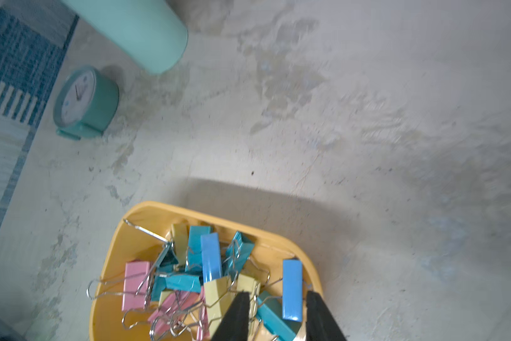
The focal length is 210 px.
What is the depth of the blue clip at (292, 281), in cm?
18.2
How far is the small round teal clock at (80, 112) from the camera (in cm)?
38.7
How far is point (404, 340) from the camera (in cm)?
19.0
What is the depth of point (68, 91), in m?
0.406
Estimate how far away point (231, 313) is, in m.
0.079
